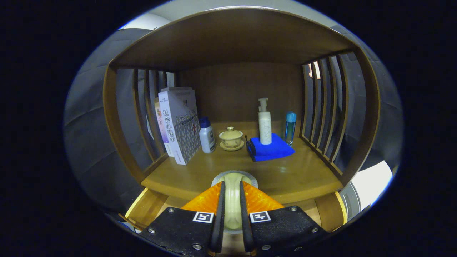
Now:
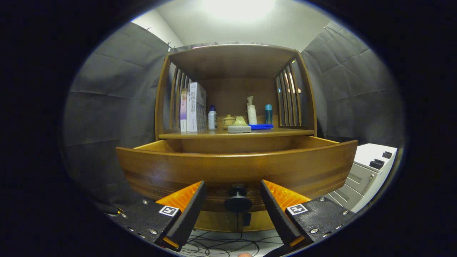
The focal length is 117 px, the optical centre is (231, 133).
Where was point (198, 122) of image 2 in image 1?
[186, 149]
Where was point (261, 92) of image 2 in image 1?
[281, 86]
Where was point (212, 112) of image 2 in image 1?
[205, 130]
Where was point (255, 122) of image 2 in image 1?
[268, 139]
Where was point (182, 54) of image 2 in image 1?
[129, 54]
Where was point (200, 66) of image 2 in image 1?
[174, 56]
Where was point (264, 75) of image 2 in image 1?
[285, 60]
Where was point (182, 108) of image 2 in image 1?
[161, 128]
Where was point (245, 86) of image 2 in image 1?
[256, 76]
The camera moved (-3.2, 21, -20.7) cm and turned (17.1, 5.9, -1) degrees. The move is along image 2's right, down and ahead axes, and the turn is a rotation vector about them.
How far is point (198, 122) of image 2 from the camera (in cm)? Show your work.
In image 1: (186, 149)
Lens distortion: too large to triangulate
Depth by eye ≈ 50.3 cm
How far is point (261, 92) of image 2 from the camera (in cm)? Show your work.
In image 1: (281, 86)
Lens distortion: too large to triangulate
Depth by eye ≈ 66.9 cm
